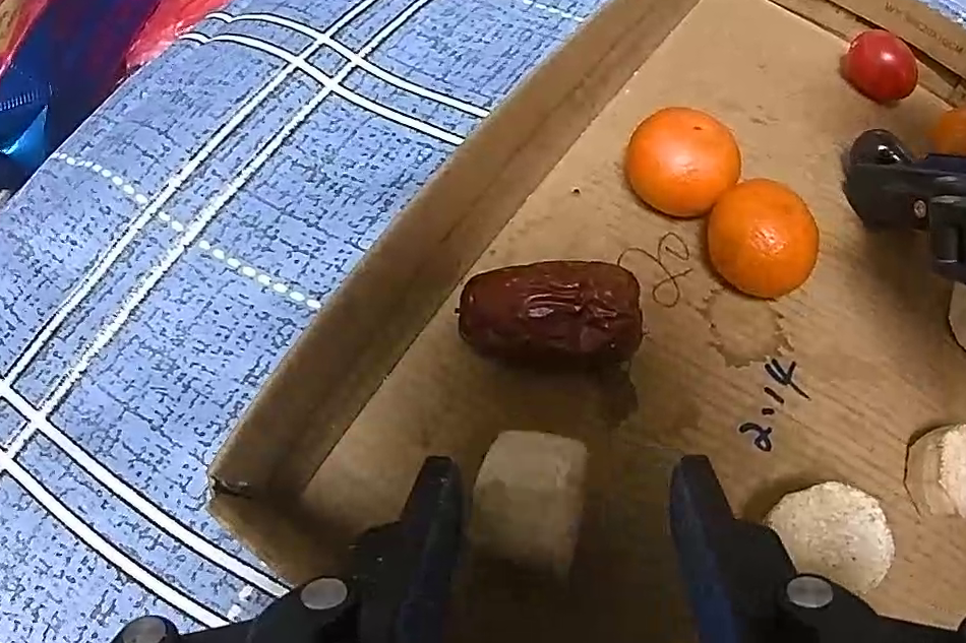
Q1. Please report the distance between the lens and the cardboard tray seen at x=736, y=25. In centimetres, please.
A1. 24.6 centimetres

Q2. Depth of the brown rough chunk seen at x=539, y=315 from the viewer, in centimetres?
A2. 14.3 centimetres

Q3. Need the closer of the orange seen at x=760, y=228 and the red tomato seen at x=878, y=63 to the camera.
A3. the orange

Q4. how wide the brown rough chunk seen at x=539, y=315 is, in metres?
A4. 0.025 metres

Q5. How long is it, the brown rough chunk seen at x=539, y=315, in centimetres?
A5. 4.3 centimetres

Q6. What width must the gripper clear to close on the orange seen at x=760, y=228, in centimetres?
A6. 3.2 centimetres

